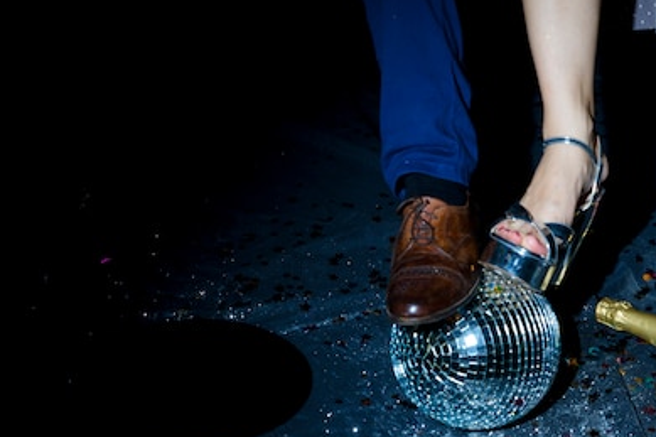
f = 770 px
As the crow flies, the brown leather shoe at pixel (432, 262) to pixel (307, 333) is 28.6 cm.
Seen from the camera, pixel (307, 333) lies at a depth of 110.8 cm.
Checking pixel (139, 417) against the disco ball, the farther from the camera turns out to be pixel (139, 417).
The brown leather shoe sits 88.8 cm from the camera.
